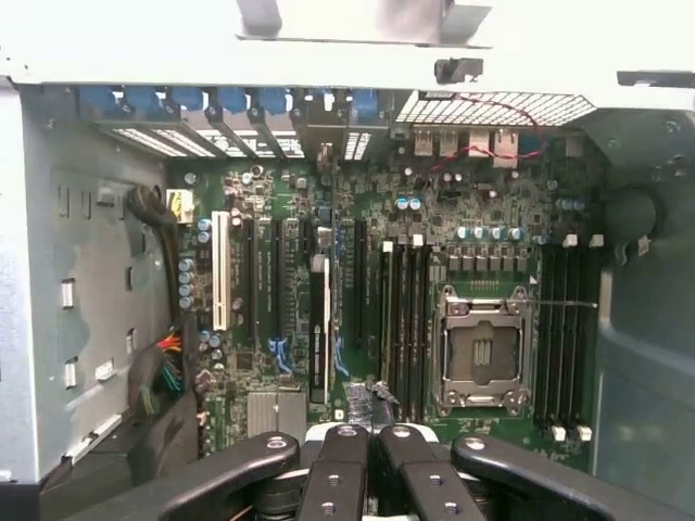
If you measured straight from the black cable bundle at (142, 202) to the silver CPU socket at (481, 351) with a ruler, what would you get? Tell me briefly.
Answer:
Just about 25.8 centimeters.
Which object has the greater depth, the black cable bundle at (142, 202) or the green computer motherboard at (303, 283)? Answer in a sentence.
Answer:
My answer is the green computer motherboard.
